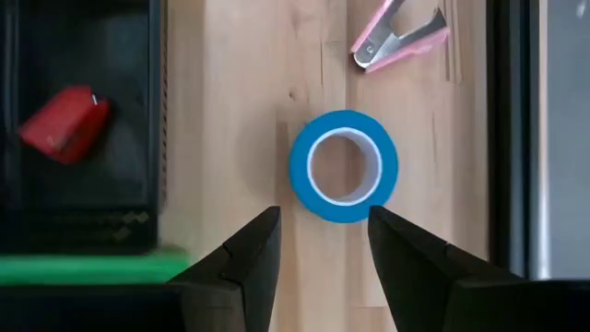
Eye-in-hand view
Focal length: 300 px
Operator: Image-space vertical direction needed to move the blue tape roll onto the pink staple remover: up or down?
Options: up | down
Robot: up
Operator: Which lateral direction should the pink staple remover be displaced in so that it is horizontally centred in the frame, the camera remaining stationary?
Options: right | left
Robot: left
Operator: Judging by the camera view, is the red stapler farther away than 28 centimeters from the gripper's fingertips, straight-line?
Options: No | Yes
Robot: No
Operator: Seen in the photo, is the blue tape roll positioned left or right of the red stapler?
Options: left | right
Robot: right
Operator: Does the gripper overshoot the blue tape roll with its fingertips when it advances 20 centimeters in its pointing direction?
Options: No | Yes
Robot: Yes
